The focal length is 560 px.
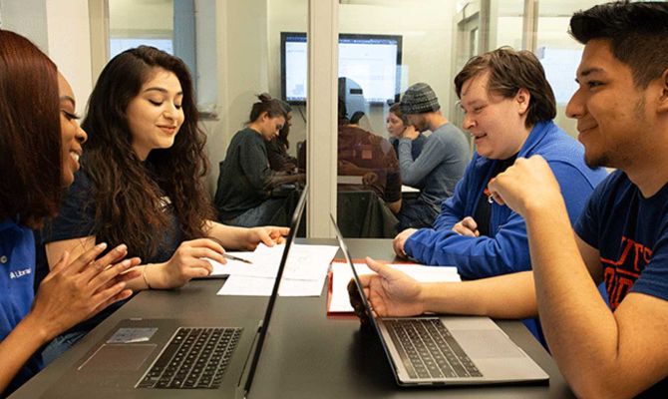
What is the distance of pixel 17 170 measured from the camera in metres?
1.09

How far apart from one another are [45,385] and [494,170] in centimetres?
144

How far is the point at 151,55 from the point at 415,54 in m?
1.67

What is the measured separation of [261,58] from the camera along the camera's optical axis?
10.2ft

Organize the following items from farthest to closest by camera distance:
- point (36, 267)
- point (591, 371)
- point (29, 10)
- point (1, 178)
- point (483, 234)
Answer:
point (29, 10)
point (483, 234)
point (36, 267)
point (1, 178)
point (591, 371)

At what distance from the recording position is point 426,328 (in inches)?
42.6

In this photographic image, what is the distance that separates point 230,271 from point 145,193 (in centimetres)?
45

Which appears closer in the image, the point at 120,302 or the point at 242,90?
the point at 120,302

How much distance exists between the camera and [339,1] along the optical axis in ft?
9.68

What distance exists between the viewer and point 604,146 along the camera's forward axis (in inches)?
41.3

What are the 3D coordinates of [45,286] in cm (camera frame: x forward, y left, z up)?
(107, 55, -17)

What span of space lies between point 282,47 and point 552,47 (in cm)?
157

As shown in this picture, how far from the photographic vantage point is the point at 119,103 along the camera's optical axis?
6.10 feet

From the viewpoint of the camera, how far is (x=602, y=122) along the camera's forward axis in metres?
1.05

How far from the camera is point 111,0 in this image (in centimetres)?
312

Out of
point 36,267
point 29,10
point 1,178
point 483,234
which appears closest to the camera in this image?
point 1,178

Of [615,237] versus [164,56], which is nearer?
[615,237]

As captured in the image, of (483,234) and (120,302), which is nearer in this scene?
(120,302)

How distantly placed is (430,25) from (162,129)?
1.79m

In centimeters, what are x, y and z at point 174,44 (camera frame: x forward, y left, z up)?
(319, 90, 88)

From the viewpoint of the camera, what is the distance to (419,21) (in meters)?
3.12

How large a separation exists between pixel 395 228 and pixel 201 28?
5.16 ft

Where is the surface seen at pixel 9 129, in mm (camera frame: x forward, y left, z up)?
(1066, 617, 134)
